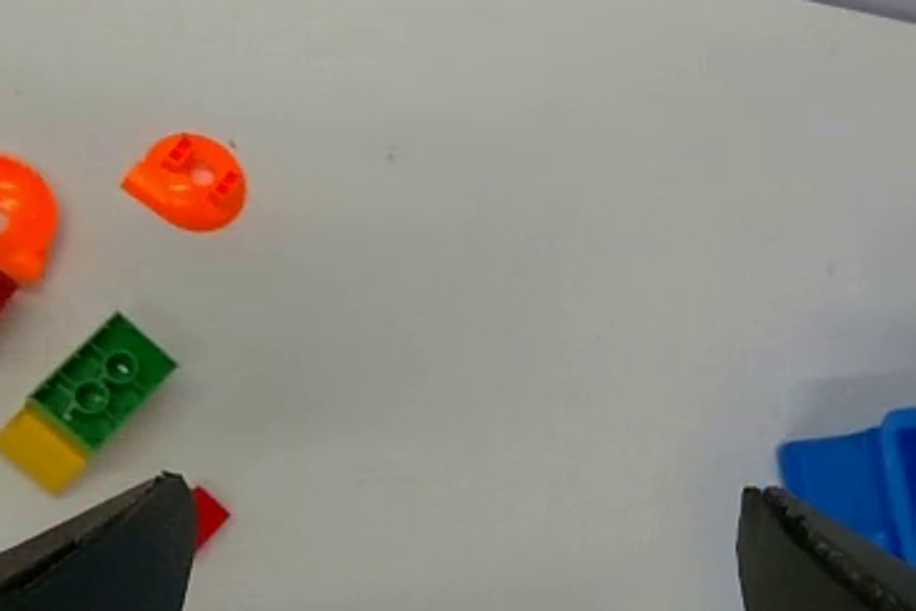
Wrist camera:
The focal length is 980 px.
Based on the image, is the green brick at <96, 389> more than 2 centimetres across?
Answer: Yes.
Could you work out how the yellow brick at <31, 441> must move to reach the green brick at <96, 389>, in terms of the camera's left/right, up/down and forward/back? (in cm)
Answer: Right: 2.4 centimetres; up: 2.0 centimetres; forward: 0.2 centimetres.
